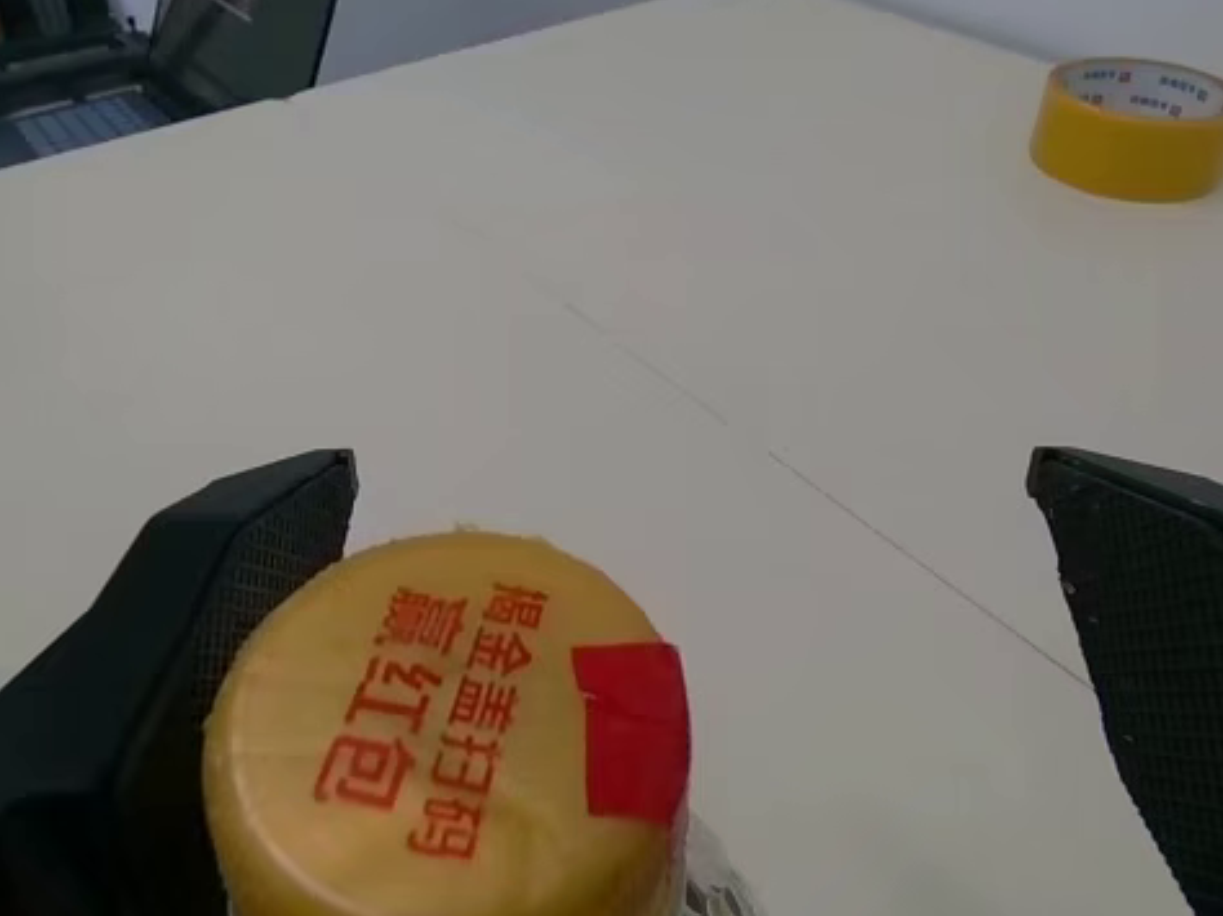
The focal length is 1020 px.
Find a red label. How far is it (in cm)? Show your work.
Position in the image: (630, 682)
Edges: (626, 645), (644, 820)
Span in pixels = √((644 - 626)² + (820 - 645)²) = 176 px
True span ≈ 1.2 cm
Distance from the camera = focal length · true span / span in pixels = 1020 · 1.2 / 176 = 7.0 cm
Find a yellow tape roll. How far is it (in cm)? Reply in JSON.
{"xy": [1128, 127], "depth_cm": 46.4}
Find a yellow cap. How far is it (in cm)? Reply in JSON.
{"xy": [416, 855], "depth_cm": 5.8}
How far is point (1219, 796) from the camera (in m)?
0.072
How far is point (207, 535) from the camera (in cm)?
7.6
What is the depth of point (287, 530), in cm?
8.5
